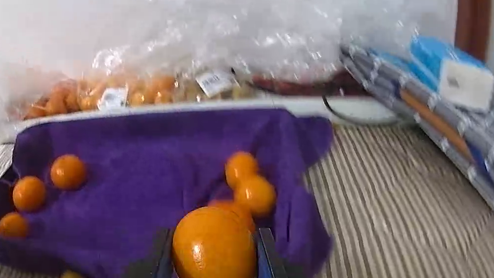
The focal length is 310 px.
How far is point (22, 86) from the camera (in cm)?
40.7
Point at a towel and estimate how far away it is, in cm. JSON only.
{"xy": [154, 167], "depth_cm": 32.6}
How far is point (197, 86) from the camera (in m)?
0.407
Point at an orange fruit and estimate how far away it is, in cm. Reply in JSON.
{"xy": [214, 260], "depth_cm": 10.1}
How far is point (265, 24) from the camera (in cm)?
41.5
